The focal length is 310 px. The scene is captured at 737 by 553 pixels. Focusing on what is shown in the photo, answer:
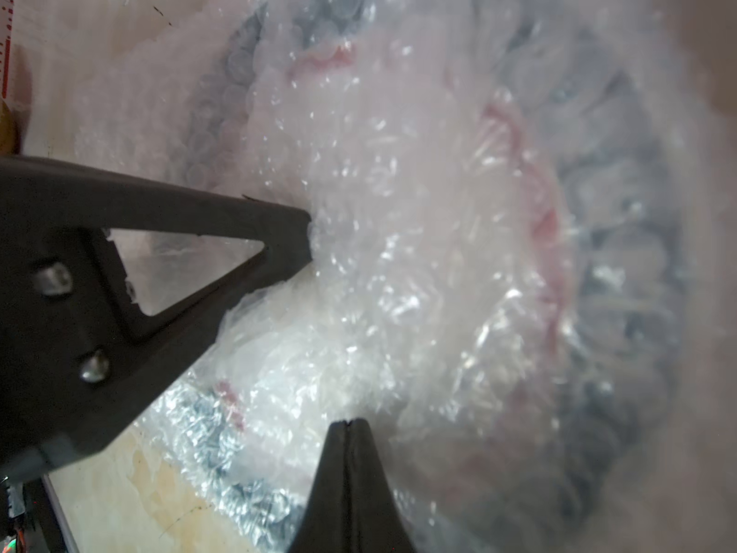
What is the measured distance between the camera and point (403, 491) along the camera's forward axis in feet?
0.312

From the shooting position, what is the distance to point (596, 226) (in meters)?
0.077

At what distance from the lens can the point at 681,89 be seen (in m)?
0.071

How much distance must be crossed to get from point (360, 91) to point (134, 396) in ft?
0.346

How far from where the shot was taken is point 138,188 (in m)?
0.072

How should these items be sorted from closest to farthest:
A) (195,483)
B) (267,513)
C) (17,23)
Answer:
(267,513) → (195,483) → (17,23)

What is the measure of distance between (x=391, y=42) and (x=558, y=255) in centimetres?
7.4

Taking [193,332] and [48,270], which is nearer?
[48,270]

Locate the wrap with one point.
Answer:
[379,240]

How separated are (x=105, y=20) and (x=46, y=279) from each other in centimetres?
27.6

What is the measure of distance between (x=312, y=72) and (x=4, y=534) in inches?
17.84

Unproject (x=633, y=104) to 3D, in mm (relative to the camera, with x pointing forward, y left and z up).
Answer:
(74, -59, 36)

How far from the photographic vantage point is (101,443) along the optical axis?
73mm

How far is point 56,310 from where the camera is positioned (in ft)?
0.213

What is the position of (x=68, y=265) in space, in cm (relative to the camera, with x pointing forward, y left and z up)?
(6.7, 7.1, 0.2)

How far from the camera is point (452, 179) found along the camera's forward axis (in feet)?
0.283

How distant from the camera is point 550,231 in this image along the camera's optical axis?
3.14 inches

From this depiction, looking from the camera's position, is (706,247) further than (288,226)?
No
